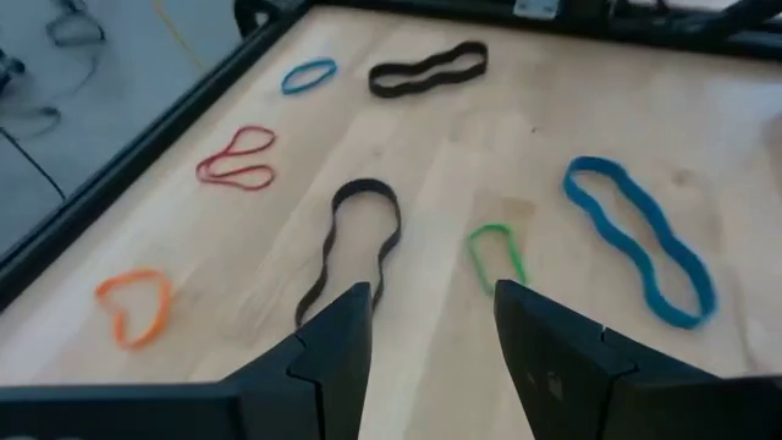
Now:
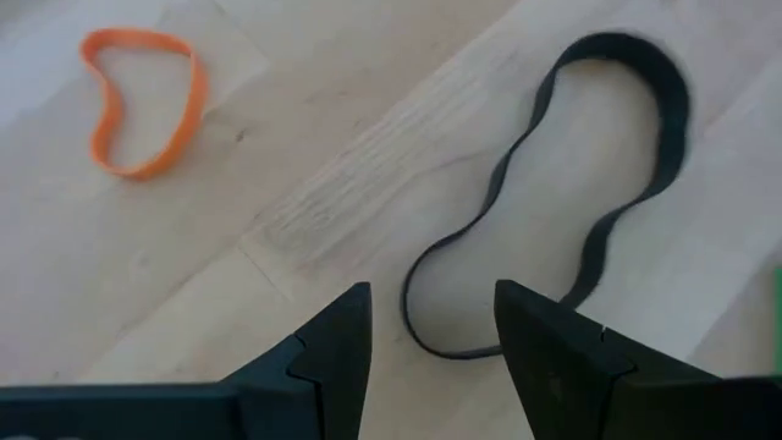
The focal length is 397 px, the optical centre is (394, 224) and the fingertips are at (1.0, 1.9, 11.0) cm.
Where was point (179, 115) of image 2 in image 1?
[158, 303]
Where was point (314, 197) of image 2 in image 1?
[242, 309]
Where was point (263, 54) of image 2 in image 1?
[196, 257]
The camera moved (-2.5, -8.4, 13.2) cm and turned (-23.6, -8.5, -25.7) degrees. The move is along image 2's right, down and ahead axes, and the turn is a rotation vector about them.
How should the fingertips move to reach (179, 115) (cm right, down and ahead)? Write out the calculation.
Same point in image 1: (158, 303)
Lens distortion: small
With the camera's turn undone = (158, 303) rotated by (23.6, 8.5, 25.7) degrees = (246, 46)
Shift in y = 46 - 115 = -69 px
Pixels from centre = 46 - 224 = -178 px
Depth = (focal length · move down - pixels from centre · move ahead) / shift = (397 · (-8.4) - (-178) · 13.2) / (-69) = (-3334.8 - (-2349.6)) / (-69) = -985.2 / (-69) = 14.3 cm
Right of the camera = (x - centre x) · depth / focal length = (179 - 394) · 14.3 / 397 = -7.7 cm
Down from the camera = (y - centre y) · depth / focal length = (115 - 224) · 14.3 / 397 = -3.9 cm
Offset = (right, down, depth) - fingertips = (-7.7, -3.9, 14.3) - (1.0, 1.9, 11.0) = (-8.7, -5.8, 3.3) cm
Between the fingers? no
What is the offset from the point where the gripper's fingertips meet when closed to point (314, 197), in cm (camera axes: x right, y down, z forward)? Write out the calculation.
Same point in image 1: (242, 309)
Lens distortion: small
With the camera's turn undone = (242, 309) rotated by (23.6, 8.5, 25.7) degrees = (317, 87)
Shift in y = 87 - 197 = -110 px
Pixels from centre = 87 - 224 = -137 px
Depth = (focal length · move down - pixels from centre · move ahead) / shift = (397 · (-8.4) - (-137) · 13.2) / (-110) = (-3334.8 - (-1808.4)) / (-110) = -1526.4 / (-110) = 13.9 cm
Right of the camera = (x - centre x) · depth / focal length = (314 - 394) · 13.9 / 397 = -2.8 cm
Down from the camera = (y - centre y) · depth / focal length = (197 - 224) · 13.9 / 397 = -0.9 cm
Offset = (right, down, depth) - fingertips = (-2.8, -0.9, 13.9) - (1.0, 1.9, 11.0) = (-3.8, -2.8, 2.9) cm
Between the fingers? no
